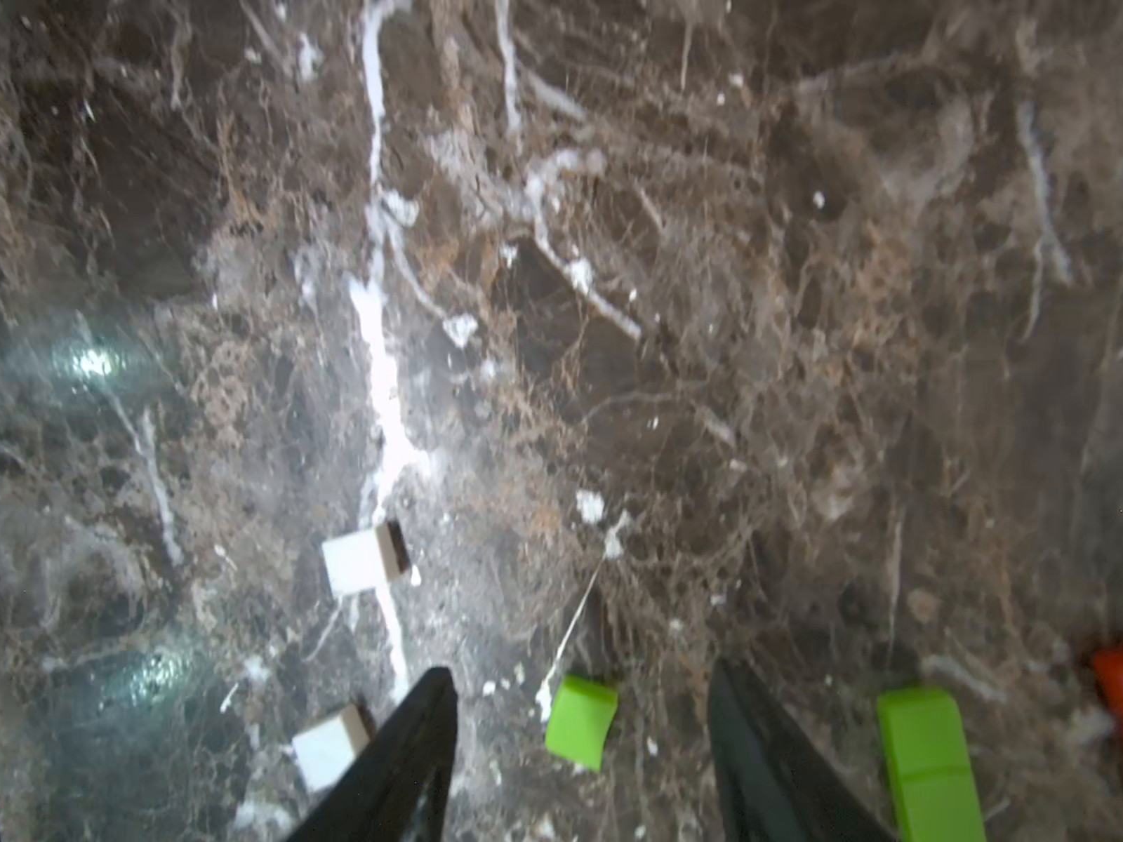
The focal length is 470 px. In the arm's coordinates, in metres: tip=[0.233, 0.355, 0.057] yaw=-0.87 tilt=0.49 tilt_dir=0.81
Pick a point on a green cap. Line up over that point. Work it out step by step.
Green cap: at (582, 720)
Where the gripper would land: (598, 604)
Gap right in the picture ≈ -0.005 m
Gap up in the picture ≈ -0.029 m
Picture right, in the arm's axes = (cos(yaw), sin(yaw)) = (cos(-0.87), sin(-0.87)) = (0.645, -0.764)
Picture up, in the arm's axes = (-sin(yaw), cos(yaw)) = (0.764, 0.645)
Move = gap right * picture right + gap up * picture up = -0.005 * (0.645, -0.764) + (-0.029) * (0.764, 0.645) = (-0.025, -0.015) m
Target = tip + move = (0.233, 0.355) + (-0.025, -0.015) = (0.208, 0.340) m
Distance to move = sqrt((-0.025)^2 + (-0.015)^2) = 0.029 m
Lined up before moving (within 0.02 m)? 0.029 >= 0.02, so no
